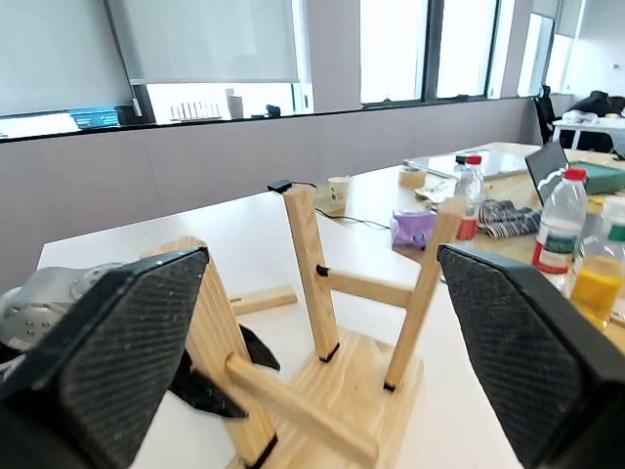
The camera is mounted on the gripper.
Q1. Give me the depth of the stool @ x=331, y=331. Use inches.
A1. 14.6

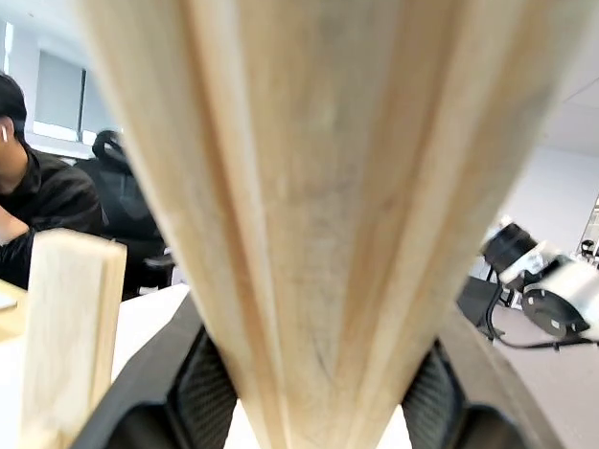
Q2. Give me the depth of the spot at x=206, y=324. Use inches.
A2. 2.4

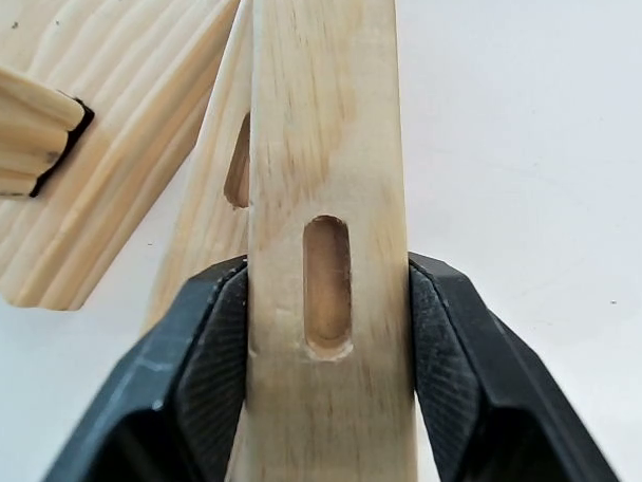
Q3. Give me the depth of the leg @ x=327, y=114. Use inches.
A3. 3.6

